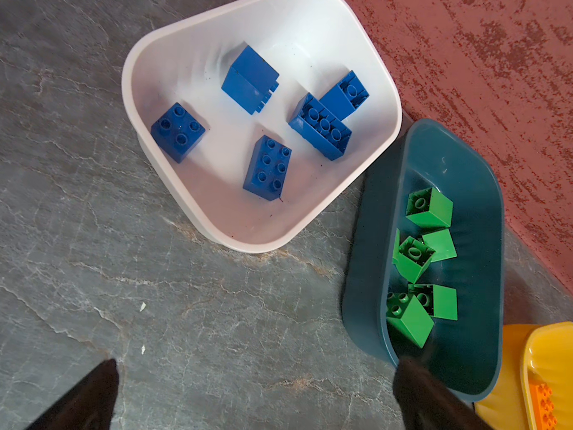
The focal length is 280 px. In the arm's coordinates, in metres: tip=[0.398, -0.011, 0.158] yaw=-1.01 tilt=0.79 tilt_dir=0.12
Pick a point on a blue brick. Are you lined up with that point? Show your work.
Blue brick: pixel (313, 121)
Going straight down, the gripper lands at: (178, 324)
Offset right in the picture ≈ 0.119 m
Offset up in the picture ≈ 0.180 m
Picture right, in the arm's axes = (cos(yaw), sin(yaw)) = (cos(-1.01), sin(-1.01)) = (0.532, -0.847)
Picture up, in the arm's axes = (-sin(yaw), cos(yaw)) = (0.847, 0.532)
Move = offset right × picture right + offset up × picture up = 0.119 × (0.532, -0.847) + 0.180 × (0.847, 0.532) = (0.216, -0.005) m
Goal = tip + move = (0.398, -0.011) + (0.216, -0.005) = (0.614, -0.016) m
Length of the move = √(0.216² + (-0.005)²) = 0.216 m
Lined up (within 0.02 m)? 0.216 ≥ 0.02, so no
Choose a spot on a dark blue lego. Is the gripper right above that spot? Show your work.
Dark blue lego: pixel (177, 131)
Going straight down, the gripper lands at: (178, 324)
Offset right in the picture ≈ -0.014 m
Offset up in the picture ≈ 0.142 m
Picture right, in the arm's axes = (cos(yaw), sin(yaw)) = (cos(-1.01), sin(-1.01)) = (0.532, -0.847)
Picture up, in the arm's axes = (-sin(yaw), cos(yaw)) = (0.847, 0.532)
Move = offset right × picture right + offset up × picture up = -0.014 × (0.532, -0.847) + 0.142 × (0.847, 0.532) = (0.113, 0.087) m
Goal = tip + move = (0.398, -0.011) + (0.113, 0.087) = (0.511, 0.076) m
Length of the move = √(0.113² + 0.087²) = 0.143 m
Lined up (within 0.02 m)? 0.143 ≥ 0.02, so no
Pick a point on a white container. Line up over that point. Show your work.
White container: pixel (296, 22)
Going straight down, the gripper lands at: (178, 324)
Offset right in the picture ≈ 0.097 m
Offset up in the picture ≈ 0.275 m
Picture right, in the arm's axes = (cos(yaw), sin(yaw)) = (cos(-1.01), sin(-1.01)) = (0.532, -0.847)
Picture up, in the arm's axes = (-sin(yaw), cos(yaw)) = (0.847, 0.532)
Move = offset right × picture right + offset up × picture up = 0.097 × (0.532, -0.847) + 0.275 × (0.847, 0.532) = (0.285, 0.064) m
Goal = tip + move = (0.398, -0.011) + (0.285, 0.064) = (0.683, 0.053) m
Length of the move = √(0.285² + 0.064²) = 0.292 m
Lined up to begin with (within 0.02 m)? 0.292 ≥ 0.02, so no
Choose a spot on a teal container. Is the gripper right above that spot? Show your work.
Teal container: pixel (430, 159)
Going straight down, the gripper lands at: (178, 324)
Offset right in the picture ≈ 0.286 m
Offset up in the picture ≈ 0.168 m
Picture right, in the arm's axes = (cos(yaw), sin(yaw)) = (cos(-1.01), sin(-1.01)) = (0.532, -0.847)
Picture up, in the arm's axes = (-sin(yaw), cos(yaw)) = (0.847, 0.532)
Move = offset right × picture right + offset up × picture up = 0.286 × (0.532, -0.847) + 0.168 × (0.847, 0.532) = (0.294, -0.153) m
Goal = tip + move = (0.398, -0.011) + (0.294, -0.153) = (0.692, -0.164) m
Length of the move = √(0.294² + (-0.153)²) = 0.331 m
Lined up (within 0.02 m)? 0.331 ≥ 0.02, so no
